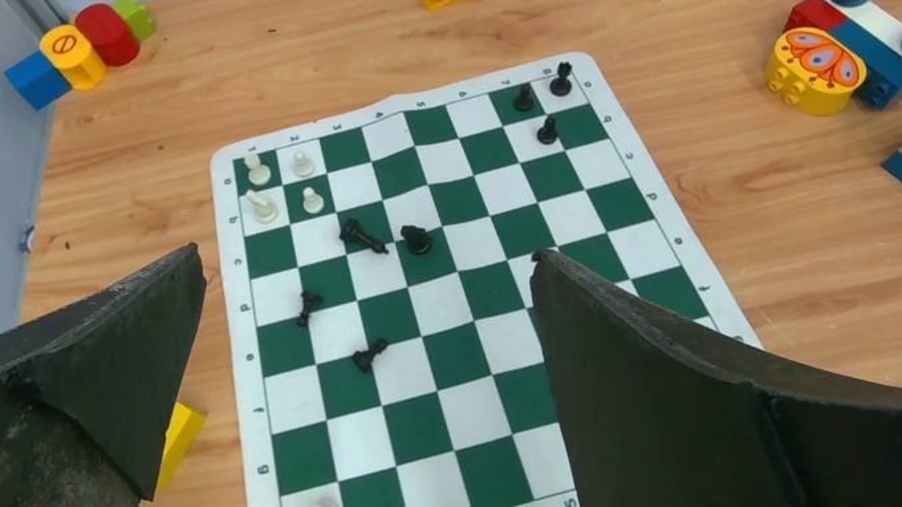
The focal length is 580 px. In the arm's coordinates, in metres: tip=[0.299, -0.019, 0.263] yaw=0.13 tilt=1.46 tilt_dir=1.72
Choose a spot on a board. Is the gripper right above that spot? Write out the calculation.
Board: at (426, 433)
Going straight down, the gripper lands at: (430, 434)
Offset right in the image ~ -0.003 m
Offset up in the image ~ 0.001 m
Image right, in the arm's axes = (cos(yaw), sin(yaw)) = (cos(0.13), sin(0.13)) = (0.992, 0.130)
Image up, in the arm's axes = (-sin(yaw), cos(yaw)) = (-0.130, 0.992)
Move = offset right * image right + offset up * image up = -0.003 * (0.992, 0.130) + 0.001 * (-0.130, 0.992) = (-0.003, 0.001) m
Target = tip + move = (0.299, -0.019) + (-0.003, 0.001) = (0.296, -0.018) m
Length of the move = sqrt((-0.003)**2 + 0.001**2) = 0.003 m
Lined up (within 0.02 m)? 0.003 < 0.02, so yes
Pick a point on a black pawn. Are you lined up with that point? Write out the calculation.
Black pawn: at (524, 101)
Going straight down, the gripper lands at: (430, 434)
Offset right in the image ~ 0.088 m
Offset up in the image ~ 0.251 m
Image right, in the arm's axes = (cos(yaw), sin(yaw)) = (cos(0.13), sin(0.13)) = (0.992, 0.130)
Image up, in the arm's axes = (-sin(yaw), cos(yaw)) = (-0.130, 0.992)
Move = offset right * image right + offset up * image up = 0.088 * (0.992, 0.130) + 0.251 * (-0.130, 0.992) = (0.055, 0.260) m
Target = tip + move = (0.299, -0.019) + (0.055, 0.260) = (0.354, 0.241) m
Length of the move = sqrt(0.055**2 + 0.260**2) = 0.266 m
Lined up (within 0.02 m)? 0.266 >= 0.02, so no
